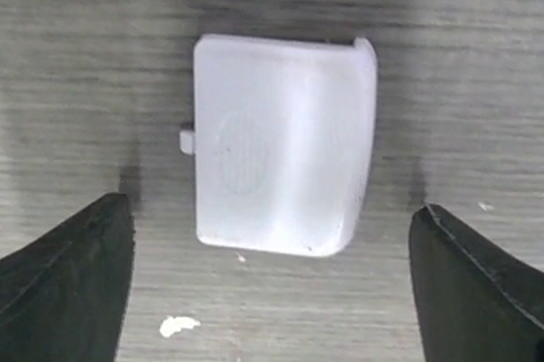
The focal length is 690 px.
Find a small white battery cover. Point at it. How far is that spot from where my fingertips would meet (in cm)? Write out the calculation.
Where the fingertips would meet: at (269, 217), depth ≈ 14.9 cm
Small white battery cover: at (282, 146), depth ≈ 14.0 cm
Forward = object depth − fingertip depth = 14.0 − 14.9 = -0.9 cm
Right of the fingertips ≈ 0.3 cm
Down from the fingertips ≈ -1.5 cm
Distance = √(forward² + right² + down²) = √((-0.9)² + 0.3² + (-1.5)²) = 1.8 cm
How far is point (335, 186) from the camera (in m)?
0.144
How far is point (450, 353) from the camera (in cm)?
11.6
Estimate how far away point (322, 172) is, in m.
0.143
